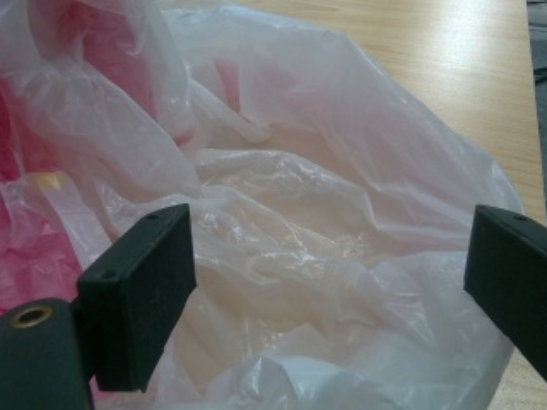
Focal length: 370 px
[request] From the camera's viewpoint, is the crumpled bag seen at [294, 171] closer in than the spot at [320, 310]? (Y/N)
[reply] N
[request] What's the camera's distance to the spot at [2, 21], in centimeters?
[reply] It's about 9.1 cm away.
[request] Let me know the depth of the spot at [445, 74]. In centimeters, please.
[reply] Estimated at 25.4 cm.
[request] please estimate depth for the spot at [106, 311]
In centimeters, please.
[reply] Roughly 6.4 cm.
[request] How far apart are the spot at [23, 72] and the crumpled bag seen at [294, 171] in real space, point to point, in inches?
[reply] Approximately 4.1 in.
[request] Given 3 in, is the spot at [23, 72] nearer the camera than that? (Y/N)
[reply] N
